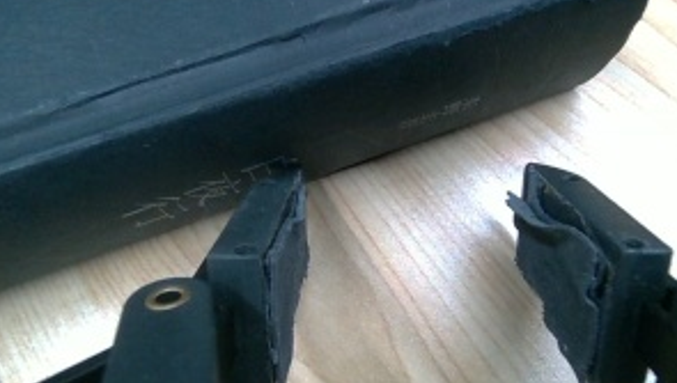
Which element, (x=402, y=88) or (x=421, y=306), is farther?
(x=421, y=306)

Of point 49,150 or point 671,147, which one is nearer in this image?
point 49,150

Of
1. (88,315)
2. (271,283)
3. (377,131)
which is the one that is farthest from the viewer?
(88,315)

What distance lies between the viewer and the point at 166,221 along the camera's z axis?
0.304 feet

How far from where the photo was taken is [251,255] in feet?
0.206

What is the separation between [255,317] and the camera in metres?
0.064

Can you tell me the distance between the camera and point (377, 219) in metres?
0.113

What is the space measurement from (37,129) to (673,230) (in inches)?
4.82

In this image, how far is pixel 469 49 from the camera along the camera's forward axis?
77 mm

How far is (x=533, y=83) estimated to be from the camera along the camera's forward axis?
95 mm

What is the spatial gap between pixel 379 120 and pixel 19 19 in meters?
0.057

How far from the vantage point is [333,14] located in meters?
0.073

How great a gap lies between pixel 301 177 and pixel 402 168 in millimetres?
36

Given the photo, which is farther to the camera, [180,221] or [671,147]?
[671,147]

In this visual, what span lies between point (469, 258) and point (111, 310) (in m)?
0.077

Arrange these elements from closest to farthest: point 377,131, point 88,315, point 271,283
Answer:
point 271,283 → point 377,131 → point 88,315

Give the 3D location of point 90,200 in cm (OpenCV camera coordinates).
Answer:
(-3.7, 0.1, 7.8)

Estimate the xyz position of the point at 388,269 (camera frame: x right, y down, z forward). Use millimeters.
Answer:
(11, 17, 108)

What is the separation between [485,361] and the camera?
100mm

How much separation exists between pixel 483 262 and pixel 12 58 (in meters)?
0.092

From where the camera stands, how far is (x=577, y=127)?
0.389 ft

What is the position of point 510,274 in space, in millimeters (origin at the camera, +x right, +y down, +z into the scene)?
(37, 18, 106)
